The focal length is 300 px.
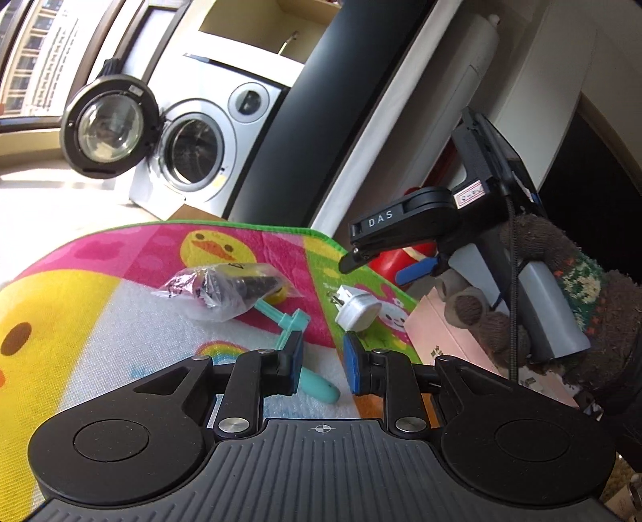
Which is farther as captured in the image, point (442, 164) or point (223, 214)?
point (442, 164)

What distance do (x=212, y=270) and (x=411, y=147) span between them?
1361 mm

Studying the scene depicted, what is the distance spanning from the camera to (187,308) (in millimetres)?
189

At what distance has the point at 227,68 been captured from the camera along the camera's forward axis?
42.44 inches

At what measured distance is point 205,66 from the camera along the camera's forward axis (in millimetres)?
1079

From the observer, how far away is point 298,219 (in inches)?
50.03

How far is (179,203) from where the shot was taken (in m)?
1.30

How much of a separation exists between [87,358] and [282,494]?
0.488 ft

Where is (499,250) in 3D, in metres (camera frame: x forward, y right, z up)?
(0.184, 0.124, 0.010)

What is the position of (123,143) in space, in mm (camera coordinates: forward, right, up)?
(1148, -974, 595)

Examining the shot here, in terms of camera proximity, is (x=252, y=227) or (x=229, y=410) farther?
(x=252, y=227)

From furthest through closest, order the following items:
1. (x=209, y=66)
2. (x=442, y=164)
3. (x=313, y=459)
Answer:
1. (x=442, y=164)
2. (x=209, y=66)
3. (x=313, y=459)

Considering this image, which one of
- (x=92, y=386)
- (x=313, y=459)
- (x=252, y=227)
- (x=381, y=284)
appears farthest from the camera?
(x=381, y=284)

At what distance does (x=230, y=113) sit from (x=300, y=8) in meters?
1.04

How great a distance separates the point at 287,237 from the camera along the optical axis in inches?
16.90

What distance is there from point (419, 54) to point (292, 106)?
57.9 cm

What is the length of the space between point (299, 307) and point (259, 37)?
1.85 meters

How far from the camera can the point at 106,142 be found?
1.12 meters

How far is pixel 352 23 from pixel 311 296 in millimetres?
1218

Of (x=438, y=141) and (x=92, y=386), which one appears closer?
(x=92, y=386)

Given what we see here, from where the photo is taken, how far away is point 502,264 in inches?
7.15

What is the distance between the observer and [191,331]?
19.1 cm

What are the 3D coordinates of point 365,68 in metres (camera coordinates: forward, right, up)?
(1.019, 0.177, 0.793)
